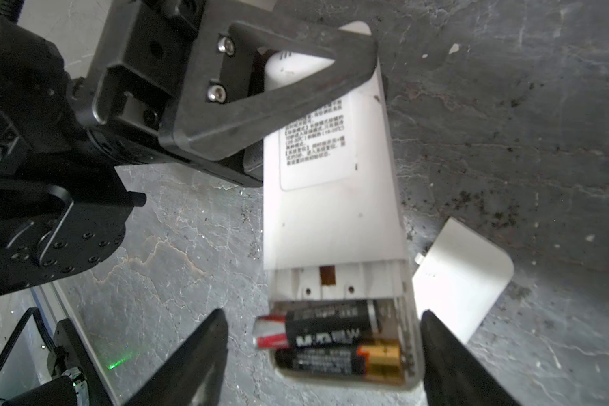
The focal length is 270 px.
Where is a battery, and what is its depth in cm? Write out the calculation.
Position in the image: (338, 323)
Edges: (252, 333), (378, 319)
Size in the image = √((378 - 252)² + (333 - 319)²) = 127 px
True size ≈ 4.1 cm
Depth = focal length × true size / size in the image = 270 × 4.1 / 127 = 8.7 cm
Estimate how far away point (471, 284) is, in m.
0.137
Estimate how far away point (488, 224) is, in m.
0.145
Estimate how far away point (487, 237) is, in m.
0.145
